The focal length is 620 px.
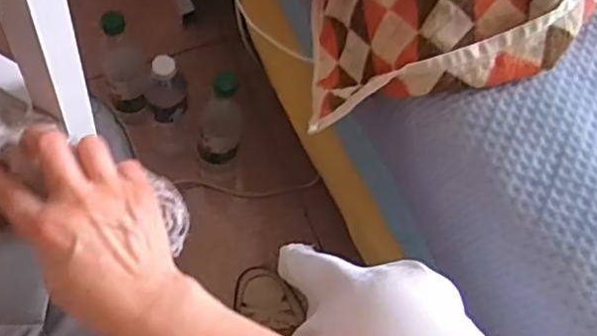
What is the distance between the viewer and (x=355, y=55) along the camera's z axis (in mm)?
636

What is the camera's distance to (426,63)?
557 millimetres

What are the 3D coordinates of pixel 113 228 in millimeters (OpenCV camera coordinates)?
(-116, 37, 380)

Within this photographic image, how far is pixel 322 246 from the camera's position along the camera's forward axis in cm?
98.9

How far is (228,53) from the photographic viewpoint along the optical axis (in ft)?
3.466

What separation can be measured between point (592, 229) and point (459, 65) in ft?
0.548

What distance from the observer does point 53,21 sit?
358 mm

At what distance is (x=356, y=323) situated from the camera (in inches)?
16.08

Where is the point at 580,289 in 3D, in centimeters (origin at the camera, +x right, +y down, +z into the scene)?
(21.0, 9.1, 50.8)

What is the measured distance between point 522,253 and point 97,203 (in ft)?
1.123

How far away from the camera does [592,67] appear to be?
1.906 ft

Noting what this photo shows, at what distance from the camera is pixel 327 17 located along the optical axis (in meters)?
0.656

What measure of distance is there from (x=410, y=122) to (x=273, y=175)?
0.427 metres

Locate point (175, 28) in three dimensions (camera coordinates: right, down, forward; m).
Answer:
(-0.223, -0.250, 1.085)

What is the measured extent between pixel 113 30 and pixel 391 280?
0.585 metres

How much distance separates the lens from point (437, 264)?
65.0cm

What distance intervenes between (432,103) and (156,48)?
633 mm

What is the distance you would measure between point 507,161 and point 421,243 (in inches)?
5.89
